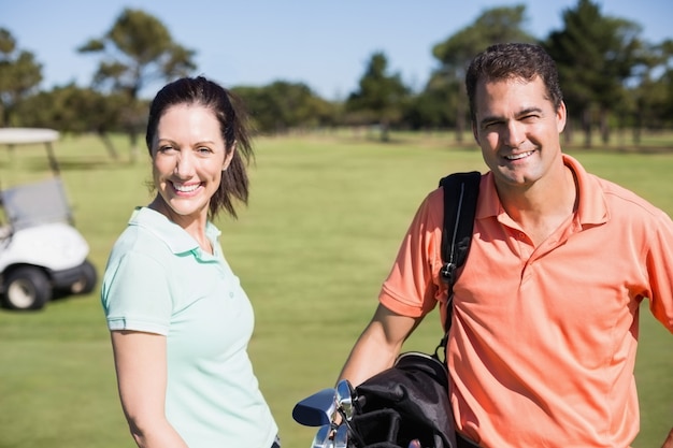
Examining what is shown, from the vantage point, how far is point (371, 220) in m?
16.0

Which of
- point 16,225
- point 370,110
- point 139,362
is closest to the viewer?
point 139,362

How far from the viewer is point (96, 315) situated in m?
8.11

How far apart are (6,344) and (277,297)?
3.08 meters

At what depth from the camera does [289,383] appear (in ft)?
17.3

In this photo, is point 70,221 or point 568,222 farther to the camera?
point 70,221

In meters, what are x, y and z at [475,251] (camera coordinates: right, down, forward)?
(0.37, 0.07, 2.04)

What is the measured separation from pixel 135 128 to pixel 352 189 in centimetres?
2325

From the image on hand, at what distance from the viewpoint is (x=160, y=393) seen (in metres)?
1.73

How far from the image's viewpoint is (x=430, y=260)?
2.12m

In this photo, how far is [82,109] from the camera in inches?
1608

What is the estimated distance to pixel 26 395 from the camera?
501cm

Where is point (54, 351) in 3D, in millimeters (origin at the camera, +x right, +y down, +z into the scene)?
(-2342, 1062, 6348)

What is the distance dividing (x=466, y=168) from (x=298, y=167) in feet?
23.9

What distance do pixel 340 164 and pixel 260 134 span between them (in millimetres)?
29808

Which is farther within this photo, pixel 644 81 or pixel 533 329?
pixel 644 81

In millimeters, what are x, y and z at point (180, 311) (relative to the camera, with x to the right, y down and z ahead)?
(-371, 207, 1814)

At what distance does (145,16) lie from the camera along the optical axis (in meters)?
44.2

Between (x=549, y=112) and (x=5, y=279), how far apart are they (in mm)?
7768

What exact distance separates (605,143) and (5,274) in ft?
161

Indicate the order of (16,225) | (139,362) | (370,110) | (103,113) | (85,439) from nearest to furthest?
1. (139,362)
2. (85,439)
3. (16,225)
4. (103,113)
5. (370,110)

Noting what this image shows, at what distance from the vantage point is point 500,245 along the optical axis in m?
2.03

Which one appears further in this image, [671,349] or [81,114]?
[81,114]
